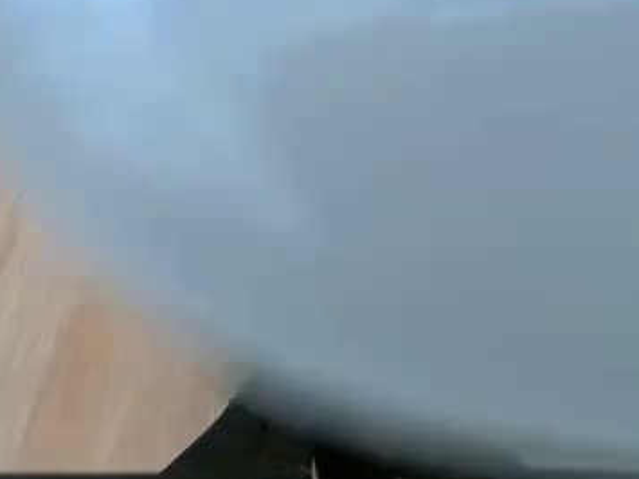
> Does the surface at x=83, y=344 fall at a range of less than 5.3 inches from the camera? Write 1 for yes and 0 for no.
0
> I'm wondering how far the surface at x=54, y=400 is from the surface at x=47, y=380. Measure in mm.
8 millimetres
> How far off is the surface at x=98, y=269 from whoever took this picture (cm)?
22.9 centimetres
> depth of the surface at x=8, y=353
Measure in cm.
20.0 centimetres
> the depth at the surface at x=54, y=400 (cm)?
19.1 centimetres
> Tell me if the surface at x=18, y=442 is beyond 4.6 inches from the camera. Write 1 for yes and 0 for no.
1
